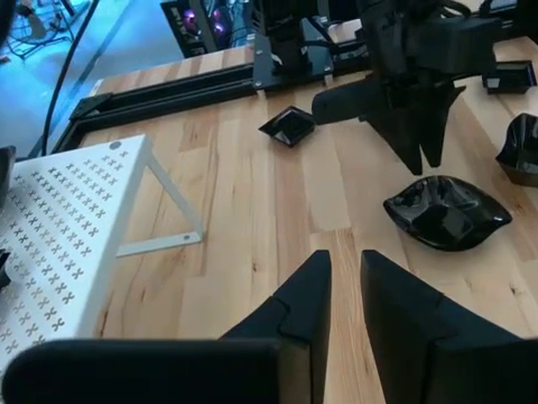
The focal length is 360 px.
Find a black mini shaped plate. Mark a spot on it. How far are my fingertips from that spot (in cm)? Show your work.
Where the fingertips would meet: at (347, 269), depth ≈ 11.0 cm
Black mini shaped plate: at (447, 213), depth ≈ 32.5 cm
Ahead = object depth - fingertip depth = 32.5 - 11.0 = 21.5 cm
Right of the fingertips ≈ 11.0 cm
Down from the fingertips ≈ -1.2 cm
Distance = sqrt(ahead^2 + right^2 + down^2) = sqrt(21.5^2 + 11.0^2 + (-1.2)^2) = 24.2 cm
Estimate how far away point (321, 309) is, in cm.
7.1
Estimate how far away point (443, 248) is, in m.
0.325
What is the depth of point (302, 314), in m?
0.067
